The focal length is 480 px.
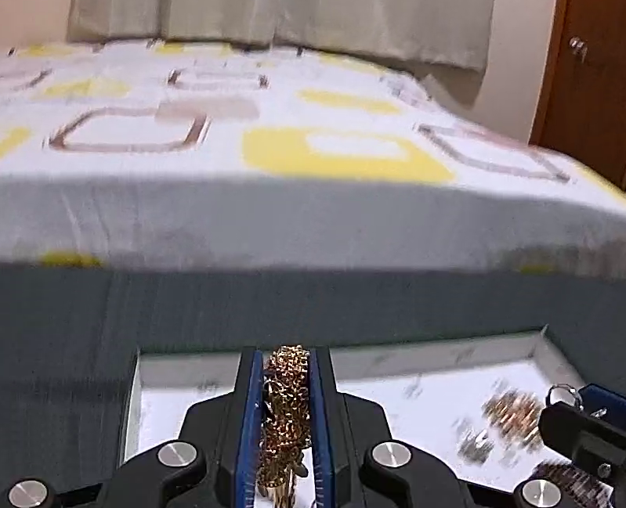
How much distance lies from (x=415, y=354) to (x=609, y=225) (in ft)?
1.443

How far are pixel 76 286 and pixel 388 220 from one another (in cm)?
34.2

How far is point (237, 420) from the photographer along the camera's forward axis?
0.297 ft

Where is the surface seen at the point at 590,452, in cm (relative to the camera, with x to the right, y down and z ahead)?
(9.4, 6.7, 13.3)

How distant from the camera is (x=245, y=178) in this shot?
20.00 inches

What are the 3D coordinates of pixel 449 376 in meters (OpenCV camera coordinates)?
(0.109, 0.097, 0.365)

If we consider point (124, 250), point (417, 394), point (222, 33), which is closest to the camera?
point (417, 394)

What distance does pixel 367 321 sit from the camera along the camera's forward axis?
0.448 metres

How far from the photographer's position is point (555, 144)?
2.165 metres

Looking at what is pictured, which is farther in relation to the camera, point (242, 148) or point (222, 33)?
point (222, 33)

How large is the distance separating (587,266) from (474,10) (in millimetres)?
1552

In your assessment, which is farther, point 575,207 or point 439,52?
point 439,52

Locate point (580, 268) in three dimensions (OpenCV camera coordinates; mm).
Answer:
(376, 21, 606)

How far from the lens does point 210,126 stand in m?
0.680

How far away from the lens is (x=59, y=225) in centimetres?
48.0

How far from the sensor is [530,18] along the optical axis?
6.065 feet

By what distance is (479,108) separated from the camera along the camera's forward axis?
203.1 cm

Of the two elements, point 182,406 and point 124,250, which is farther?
point 124,250

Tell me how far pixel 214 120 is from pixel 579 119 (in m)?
2.109

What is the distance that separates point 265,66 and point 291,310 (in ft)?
3.514

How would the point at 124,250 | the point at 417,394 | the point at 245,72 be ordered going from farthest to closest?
the point at 245,72 → the point at 124,250 → the point at 417,394

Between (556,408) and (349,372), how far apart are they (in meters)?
0.200

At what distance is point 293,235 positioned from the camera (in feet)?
1.714
